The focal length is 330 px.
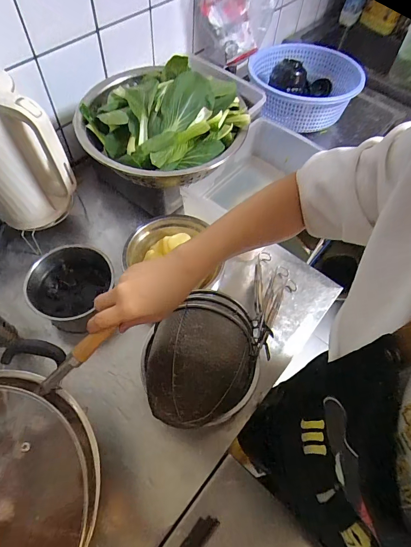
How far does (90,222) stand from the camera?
782mm

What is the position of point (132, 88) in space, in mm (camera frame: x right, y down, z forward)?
(-137, -350, 627)

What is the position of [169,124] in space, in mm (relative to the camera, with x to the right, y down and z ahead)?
(-61, -253, 562)

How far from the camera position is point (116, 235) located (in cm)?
75.3

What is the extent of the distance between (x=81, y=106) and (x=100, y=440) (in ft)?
1.84

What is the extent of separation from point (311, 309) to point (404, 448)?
442mm

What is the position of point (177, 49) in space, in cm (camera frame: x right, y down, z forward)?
(-8.8, -70.2, 104.0)

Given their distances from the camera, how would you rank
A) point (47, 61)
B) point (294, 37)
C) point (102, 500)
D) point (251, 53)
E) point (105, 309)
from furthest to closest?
1. point (294, 37)
2. point (251, 53)
3. point (47, 61)
4. point (102, 500)
5. point (105, 309)

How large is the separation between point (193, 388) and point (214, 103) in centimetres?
47.4

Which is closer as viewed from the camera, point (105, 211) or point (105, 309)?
point (105, 309)

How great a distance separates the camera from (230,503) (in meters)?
0.50

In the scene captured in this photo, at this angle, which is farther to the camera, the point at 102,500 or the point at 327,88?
the point at 327,88

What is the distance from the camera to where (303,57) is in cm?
92.9

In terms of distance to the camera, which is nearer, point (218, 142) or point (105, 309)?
point (105, 309)

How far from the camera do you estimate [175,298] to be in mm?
383

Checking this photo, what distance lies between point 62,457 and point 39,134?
0.47 m

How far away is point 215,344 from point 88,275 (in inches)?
11.89

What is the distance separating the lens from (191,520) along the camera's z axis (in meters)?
0.49

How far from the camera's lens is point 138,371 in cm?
61.0

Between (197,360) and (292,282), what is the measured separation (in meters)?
0.32

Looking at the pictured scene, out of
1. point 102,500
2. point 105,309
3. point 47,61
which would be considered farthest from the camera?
point 47,61

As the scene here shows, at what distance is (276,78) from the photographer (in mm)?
883

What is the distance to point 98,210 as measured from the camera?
78.2cm
